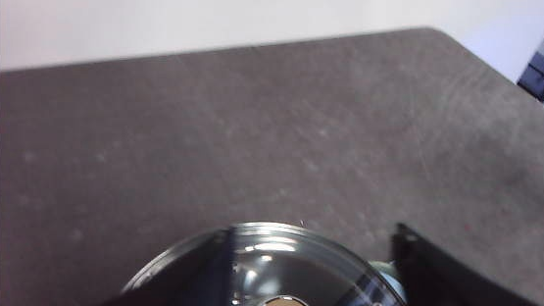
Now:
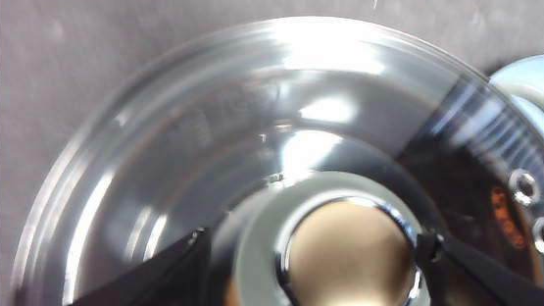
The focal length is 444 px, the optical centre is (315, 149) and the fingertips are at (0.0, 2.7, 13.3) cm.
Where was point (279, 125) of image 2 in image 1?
[244, 295]
